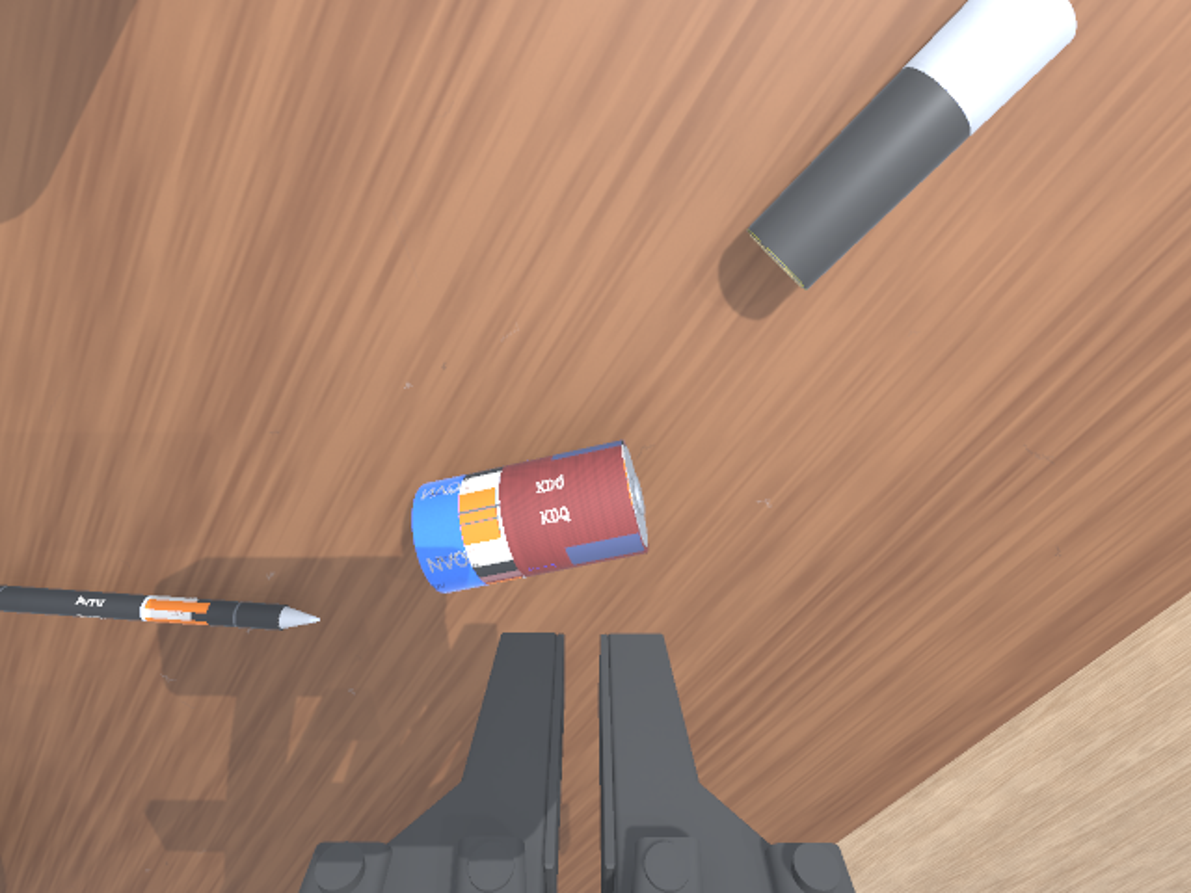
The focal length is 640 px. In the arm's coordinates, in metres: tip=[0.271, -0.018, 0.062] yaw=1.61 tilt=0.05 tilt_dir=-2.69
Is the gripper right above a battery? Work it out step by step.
Battery: pixel (529, 518)
Spot straight below the gripper: (591, 399)
Error right in the picture ≈ -0.016 m
Error up in the picture ≈ -0.021 m
Picture right, in the arm's axes = (cos(yaw), sin(yaw)) = (cos(1.61), sin(1.61)) = (-0.039, 0.999)
Picture up, in the arm's axes = (-sin(yaw), cos(yaw)) = (-0.999, -0.039)
Move = error right * picture right + error up * picture up = -0.016 * (-0.039, 0.999) + (-0.021) * (-0.999, -0.039) = (0.022, -0.015) m
New position = tip + move = (0.271, -0.018) + (0.022, -0.015) = (0.293, -0.033) m
Length of the move = sqrt(0.022^2 + (-0.015)^2) = 0.027 m
Lined up (within 0.02 m)? 0.027 >= 0.02, so no
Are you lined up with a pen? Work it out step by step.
Pen: pixel (151, 609)
Spot straight below the gripper: (591, 399)
Error right in the picture ≈ -0.148 m
Error up in the picture ≈ -0.078 m
Picture right, in the arm's axes = (cos(yaw), sin(yaw)) = (cos(1.61), sin(1.61)) = (-0.039, 0.999)
Picture up, in the arm's axes = (-sin(yaw), cos(yaw)) = (-0.999, -0.039)
Move = error right * picture right + error up * picture up = -0.148 * (-0.039, 0.999) + (-0.078) * (-0.999, -0.039) = (0.084, -0.145) m
New position = tip + move = (0.271, -0.018) + (0.084, -0.145) = (0.355, -0.163) m
Length of the move = sqrt(0.084^2 + (-0.145)^2) = 0.168 m
Lined up (within 0.02 m)? 0.168 >= 0.02, so no
